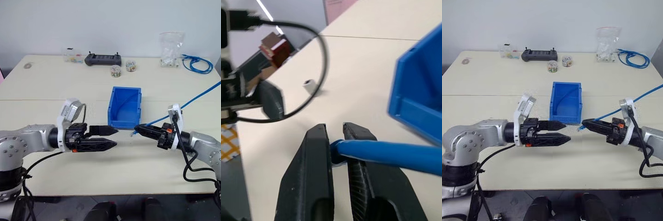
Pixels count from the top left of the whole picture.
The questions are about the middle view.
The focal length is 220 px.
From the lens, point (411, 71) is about 236 millimeters away.
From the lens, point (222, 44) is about 186 millimeters away.
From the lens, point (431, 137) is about 208 millimeters away.
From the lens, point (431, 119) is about 207 millimeters away.
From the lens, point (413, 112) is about 224 millimeters away.
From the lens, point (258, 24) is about 205 millimeters away.
